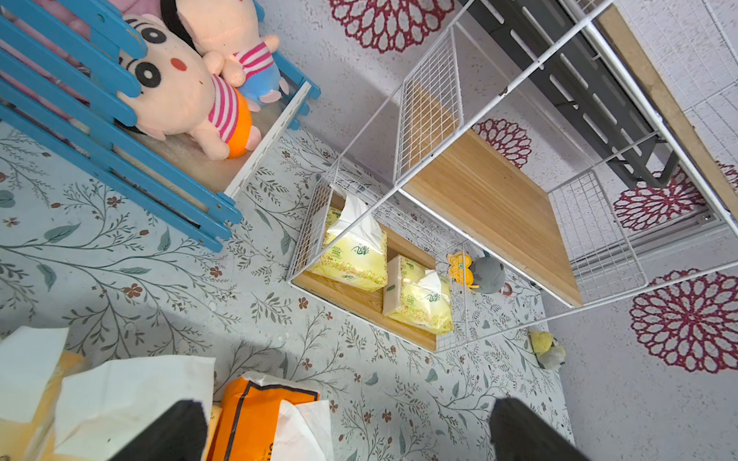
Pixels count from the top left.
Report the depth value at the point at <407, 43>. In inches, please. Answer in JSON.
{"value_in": 21.4}
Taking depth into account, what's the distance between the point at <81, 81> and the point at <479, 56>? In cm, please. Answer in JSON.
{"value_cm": 54.1}
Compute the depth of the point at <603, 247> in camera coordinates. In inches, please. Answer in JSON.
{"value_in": 33.3}
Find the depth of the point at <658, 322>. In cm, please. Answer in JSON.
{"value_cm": 76.5}
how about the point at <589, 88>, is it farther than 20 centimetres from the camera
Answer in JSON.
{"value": true}
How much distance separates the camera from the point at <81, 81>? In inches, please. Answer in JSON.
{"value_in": 10.7}
